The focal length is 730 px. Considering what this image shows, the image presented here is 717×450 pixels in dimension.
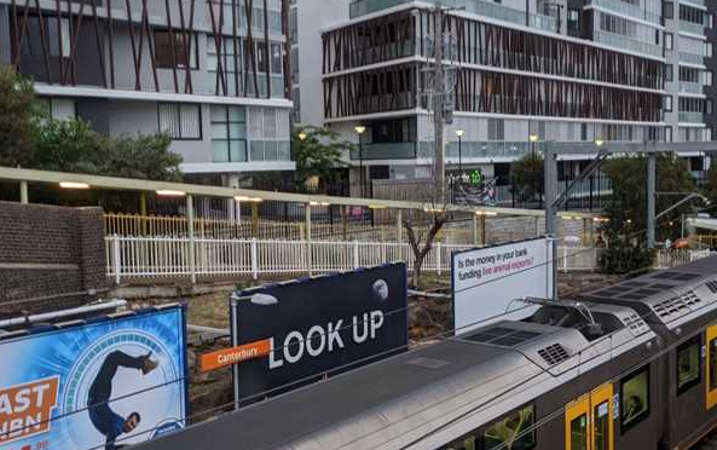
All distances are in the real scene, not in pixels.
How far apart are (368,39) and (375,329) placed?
121ft

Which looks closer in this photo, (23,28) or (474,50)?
(23,28)

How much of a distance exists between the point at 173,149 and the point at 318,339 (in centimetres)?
2167

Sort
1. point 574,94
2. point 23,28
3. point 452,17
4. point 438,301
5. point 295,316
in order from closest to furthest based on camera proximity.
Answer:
point 295,316
point 438,301
point 23,28
point 452,17
point 574,94

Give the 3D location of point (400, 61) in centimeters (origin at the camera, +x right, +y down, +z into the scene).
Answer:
(262, -1009, 4476)

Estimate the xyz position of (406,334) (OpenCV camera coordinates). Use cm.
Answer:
(99, 222, 1491)

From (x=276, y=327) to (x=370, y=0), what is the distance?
38.4 m

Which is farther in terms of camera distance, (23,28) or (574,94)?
(574,94)

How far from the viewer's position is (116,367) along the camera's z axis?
10.6 m

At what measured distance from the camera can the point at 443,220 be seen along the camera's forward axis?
19798 mm

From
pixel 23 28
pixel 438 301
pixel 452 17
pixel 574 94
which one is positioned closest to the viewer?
pixel 438 301

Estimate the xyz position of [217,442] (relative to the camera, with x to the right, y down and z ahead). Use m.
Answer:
(-1.21, 1.86, 6.42)

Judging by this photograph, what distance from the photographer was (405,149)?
1813 inches

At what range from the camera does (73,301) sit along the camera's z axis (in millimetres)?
15332

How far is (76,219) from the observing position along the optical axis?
15.3 meters

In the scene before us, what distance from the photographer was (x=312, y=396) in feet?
24.7

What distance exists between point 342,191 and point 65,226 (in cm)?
3268

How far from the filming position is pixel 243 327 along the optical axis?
11458 millimetres

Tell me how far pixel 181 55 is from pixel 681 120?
181ft

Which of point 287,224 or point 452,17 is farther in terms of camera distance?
point 452,17

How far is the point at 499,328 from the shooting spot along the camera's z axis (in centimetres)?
1008

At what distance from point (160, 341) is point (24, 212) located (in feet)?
18.0

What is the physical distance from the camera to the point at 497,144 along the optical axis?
50097 millimetres
